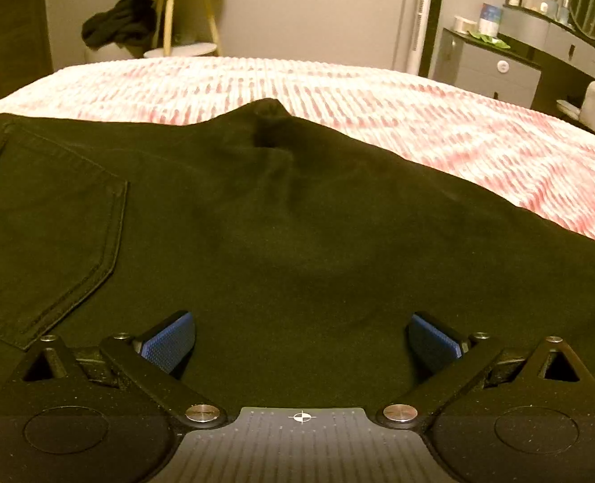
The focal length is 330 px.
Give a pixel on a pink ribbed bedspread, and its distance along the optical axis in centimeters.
(390, 109), 35 centimeters
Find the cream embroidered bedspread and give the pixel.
The camera can't see the cream embroidered bedspread from here.
